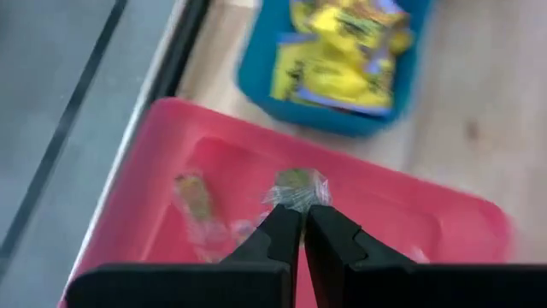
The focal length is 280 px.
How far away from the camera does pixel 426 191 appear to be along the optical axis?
0.671 feet

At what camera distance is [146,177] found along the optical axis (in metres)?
0.233

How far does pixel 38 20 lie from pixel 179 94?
1870 mm

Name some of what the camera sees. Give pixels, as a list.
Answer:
- small clear-wrapped candy [297,188]

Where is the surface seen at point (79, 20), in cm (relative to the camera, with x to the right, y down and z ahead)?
(-106.2, -73.1, 147.7)

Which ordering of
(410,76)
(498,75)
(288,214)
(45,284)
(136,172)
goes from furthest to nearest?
(45,284) > (498,75) > (136,172) > (410,76) > (288,214)

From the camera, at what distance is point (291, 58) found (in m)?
0.255

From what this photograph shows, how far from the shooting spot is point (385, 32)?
0.702ft

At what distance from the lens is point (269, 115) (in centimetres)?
25.1

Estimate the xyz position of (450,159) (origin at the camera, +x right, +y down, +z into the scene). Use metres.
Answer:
(0.146, 0.002, 0.230)

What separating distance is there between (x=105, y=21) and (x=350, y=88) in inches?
66.06

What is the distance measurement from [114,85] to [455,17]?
1.461 meters

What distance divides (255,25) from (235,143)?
4.02 inches

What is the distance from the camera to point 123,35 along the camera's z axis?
1400 mm

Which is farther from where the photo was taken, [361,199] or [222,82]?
[222,82]

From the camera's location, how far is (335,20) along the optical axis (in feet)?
0.712

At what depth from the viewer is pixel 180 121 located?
0.783 ft

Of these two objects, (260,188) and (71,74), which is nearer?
(260,188)
